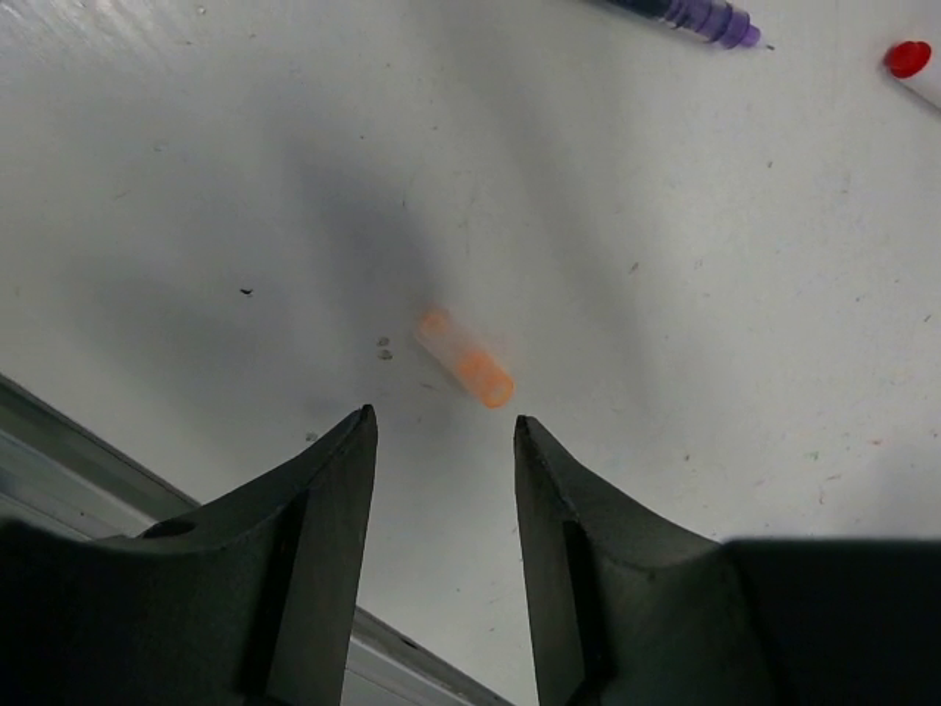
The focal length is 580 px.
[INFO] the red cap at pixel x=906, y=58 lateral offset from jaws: right 0.129 m
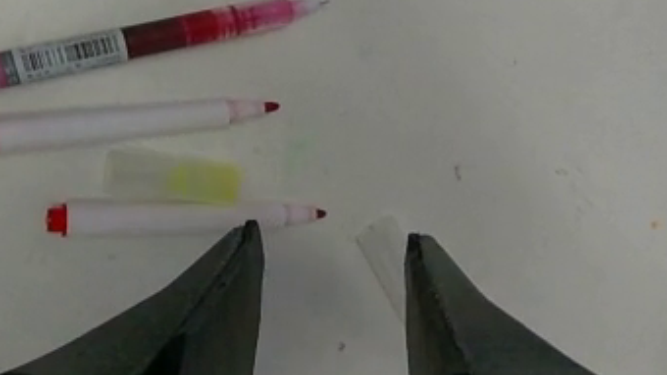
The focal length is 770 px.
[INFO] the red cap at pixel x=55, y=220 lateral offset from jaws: left 0.084 m
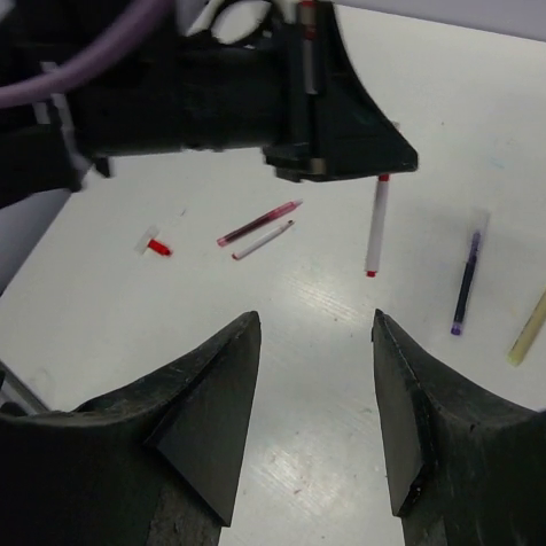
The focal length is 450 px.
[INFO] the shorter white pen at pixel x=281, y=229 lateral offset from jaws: left 0.058 m
